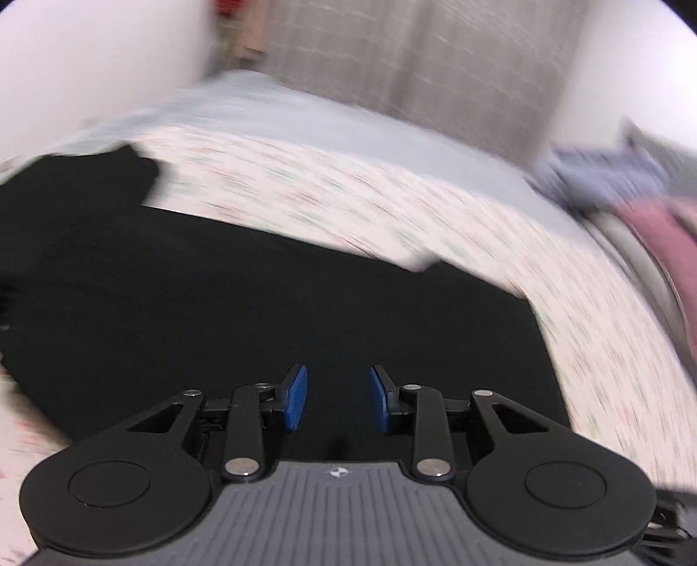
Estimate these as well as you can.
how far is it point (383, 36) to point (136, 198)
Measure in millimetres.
2070 mm
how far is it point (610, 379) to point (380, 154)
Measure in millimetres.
610 mm
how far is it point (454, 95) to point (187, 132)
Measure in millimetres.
2011 mm
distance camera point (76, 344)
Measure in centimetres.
16.7 cm
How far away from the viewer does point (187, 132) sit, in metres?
0.517 m
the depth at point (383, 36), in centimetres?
155.9 cm
